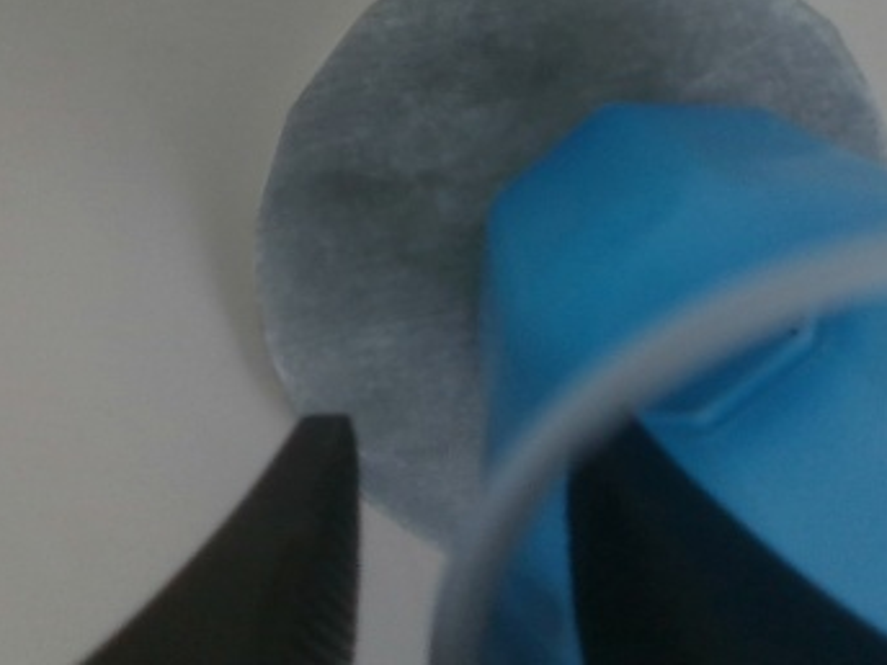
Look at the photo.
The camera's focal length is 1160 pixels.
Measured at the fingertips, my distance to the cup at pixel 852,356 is 6.7 centimetres.
